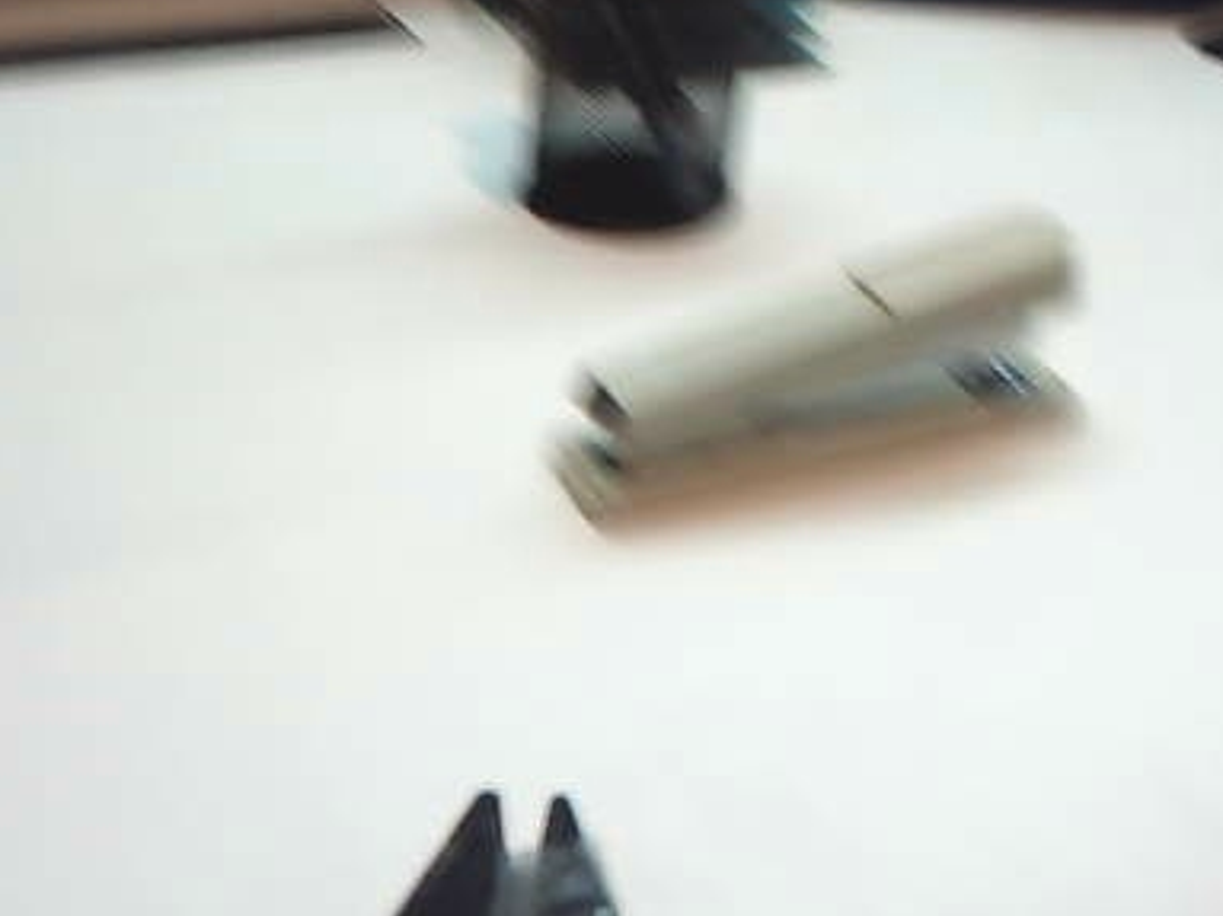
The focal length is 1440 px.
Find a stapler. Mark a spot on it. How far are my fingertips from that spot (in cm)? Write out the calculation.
Where the fingertips would meet: at (517, 849), depth ≈ 9.5 cm
Stapler: at (892, 352), depth ≈ 39.2 cm
Ahead = object depth − fingertip depth = 39.2 − 9.5 = 29.7 cm
Right of the fingertips ≈ 7.2 cm
Down from the fingertips ≈ -1.5 cm
Total distance = √(ahead² + right² + down²) = √(29.7² + 7.2² + (-1.5)²) = 30.6 cm
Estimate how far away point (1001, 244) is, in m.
0.405
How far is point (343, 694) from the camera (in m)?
0.314
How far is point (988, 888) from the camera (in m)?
0.282
